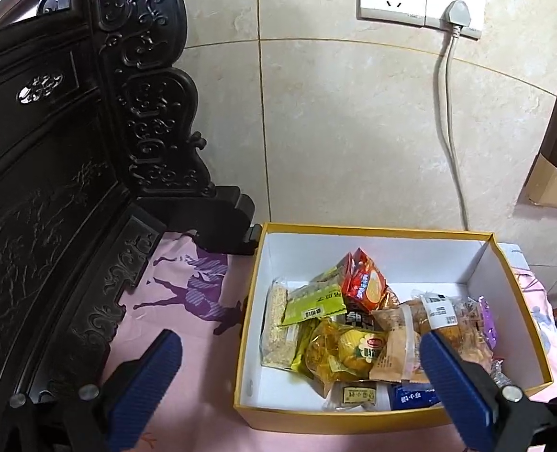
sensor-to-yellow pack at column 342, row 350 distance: 283 millimetres
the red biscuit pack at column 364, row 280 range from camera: 344 millimetres
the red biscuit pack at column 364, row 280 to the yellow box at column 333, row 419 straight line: 181 millimetres
